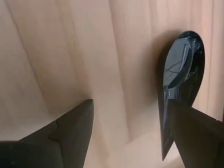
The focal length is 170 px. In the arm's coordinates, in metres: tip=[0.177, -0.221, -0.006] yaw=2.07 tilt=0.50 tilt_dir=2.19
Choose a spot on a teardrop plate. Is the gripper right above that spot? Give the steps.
Teardrop plate: pixel (181, 79)
Going straight down, the gripper lands at: (123, 100)
Gap right in the image ≈ 0.047 m
Gap up in the image ≈ 0.011 m
Image right, in the arm's axes = (cos(yaw), sin(yaw)) = (cos(2.07), sin(2.07)) = (-0.479, 0.878)
Image up, in the arm's axes = (-sin(yaw), cos(yaw)) = (-0.878, -0.479)
Move = gap right * image right + gap up * image up = 0.047 * (-0.479, 0.878) + 0.011 * (-0.878, -0.479) = (-0.032, 0.036) m
Target = tip + move = (0.177, -0.221) + (-0.032, 0.036) = (0.145, -0.185) m
Length of the move = sqrt((-0.032)^2 + 0.036^2) = 0.048 m
Lined up (within 0.02 m)? 0.048 >= 0.02, so no
